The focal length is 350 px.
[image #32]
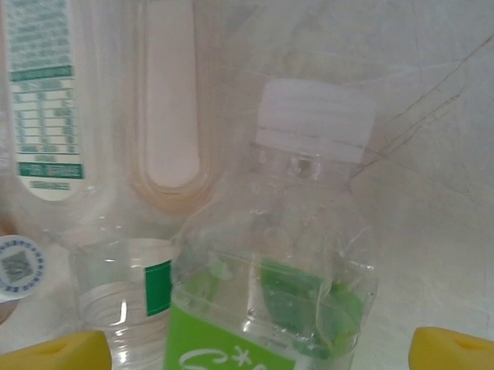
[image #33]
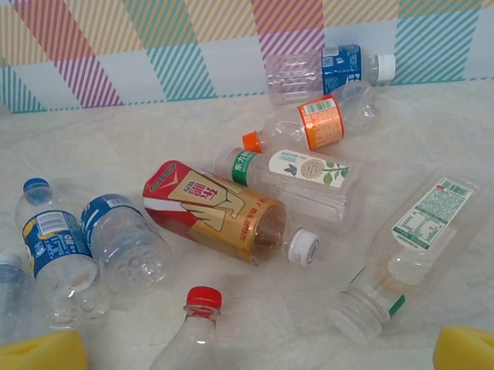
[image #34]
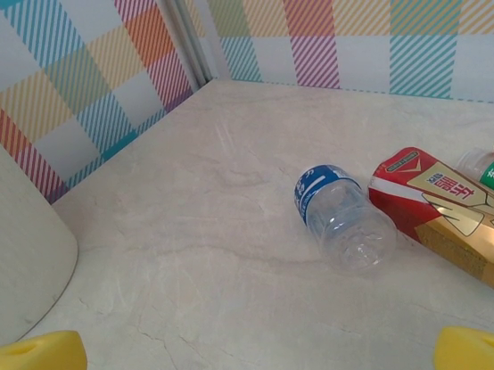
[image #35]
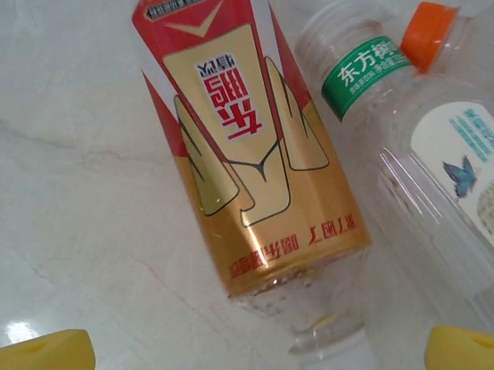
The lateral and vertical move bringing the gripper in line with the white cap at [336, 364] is 0.03 m to the right and 0.03 m down.
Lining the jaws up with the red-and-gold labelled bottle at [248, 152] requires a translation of 0.00 m to the left and 0.04 m up.
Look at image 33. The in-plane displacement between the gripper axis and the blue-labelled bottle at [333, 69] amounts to 0.09 m to the right and 0.04 m up.
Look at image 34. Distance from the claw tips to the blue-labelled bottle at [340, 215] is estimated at 0.22 m.
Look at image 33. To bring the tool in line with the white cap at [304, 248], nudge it right.
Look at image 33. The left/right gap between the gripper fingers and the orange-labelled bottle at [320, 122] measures 0.07 m to the right.
